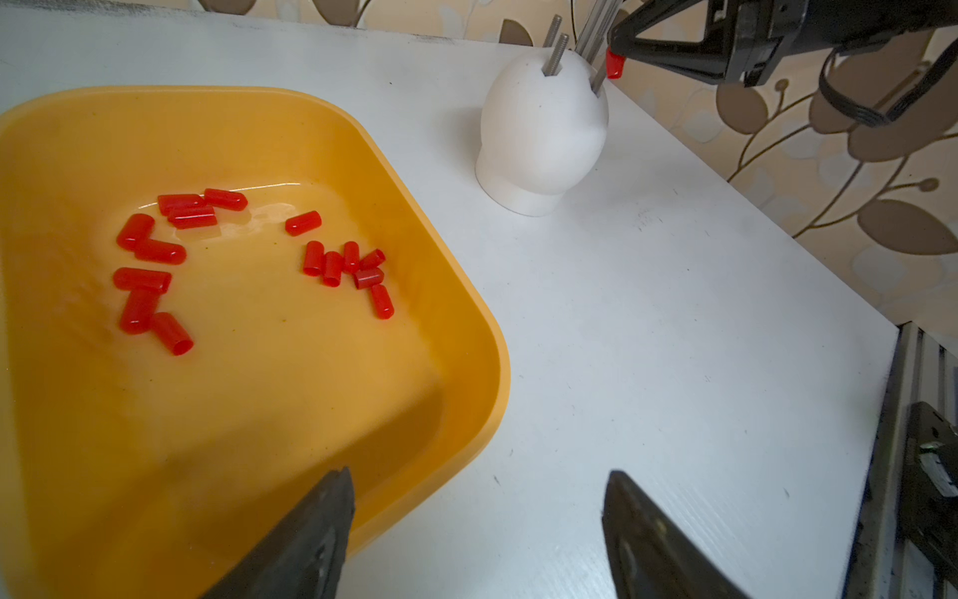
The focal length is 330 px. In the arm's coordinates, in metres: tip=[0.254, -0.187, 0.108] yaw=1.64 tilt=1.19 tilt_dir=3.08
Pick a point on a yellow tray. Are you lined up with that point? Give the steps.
Yellow tray: pixel (161, 454)
Spot straight below the gripper: (416, 534)
Offset right in the picture ≈ -0.120 m
Offset up in the picture ≈ 0.023 m
Picture right, in the arm's axes = (cos(yaw), sin(yaw)) = (cos(1.64), sin(1.64)) = (-0.069, 0.998)
Picture up, in the arm's axes = (-sin(yaw), cos(yaw)) = (-0.998, -0.069)
Move = offset right * picture right + offset up * picture up = -0.120 * (-0.069, 0.998) + 0.023 * (-0.998, -0.069) = (-0.015, -0.121) m
New position = tip + move = (0.254, -0.187) + (-0.015, -0.121) = (0.239, -0.308) m
Length of the move = sqrt((-0.015)^2 + (-0.121)^2) = 0.122 m
Lined up (within 0.02 m)? 0.122 >= 0.02, so no
